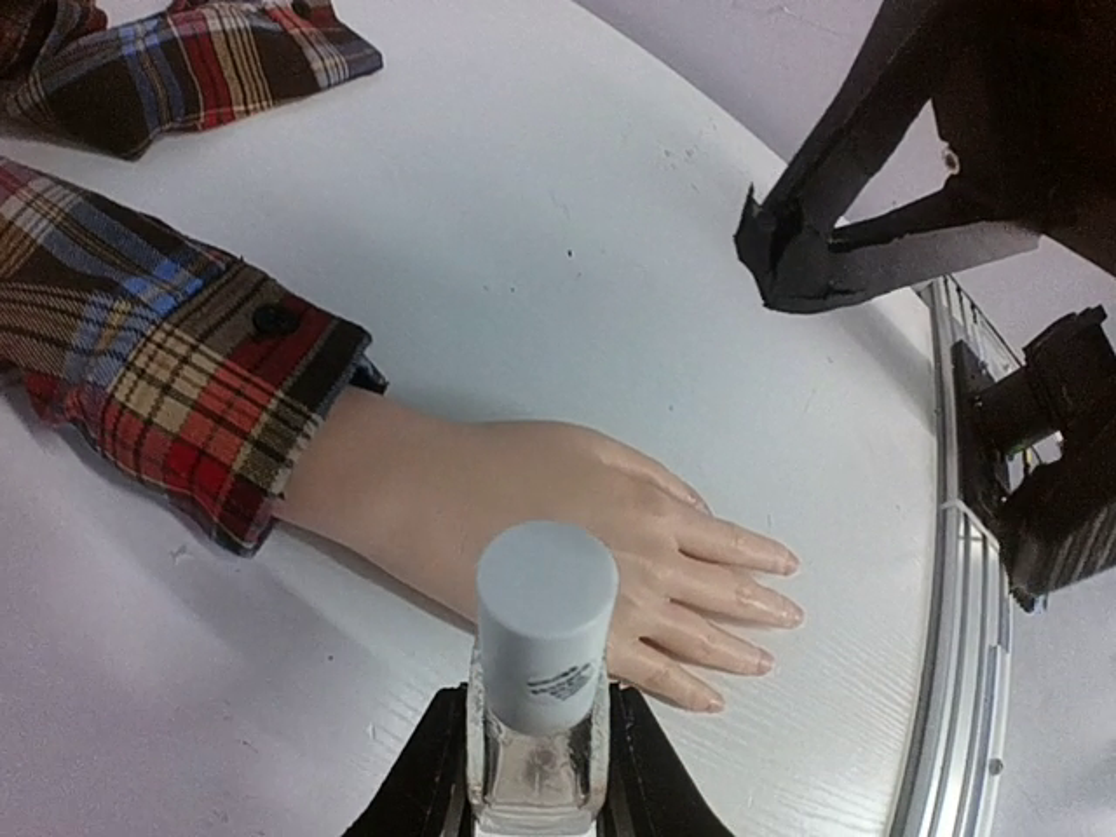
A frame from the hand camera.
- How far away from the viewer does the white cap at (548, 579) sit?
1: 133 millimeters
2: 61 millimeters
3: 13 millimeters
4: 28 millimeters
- 2
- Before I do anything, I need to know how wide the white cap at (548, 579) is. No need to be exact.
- 14 millimeters
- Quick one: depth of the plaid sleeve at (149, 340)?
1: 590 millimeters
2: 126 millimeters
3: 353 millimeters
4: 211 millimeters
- 2
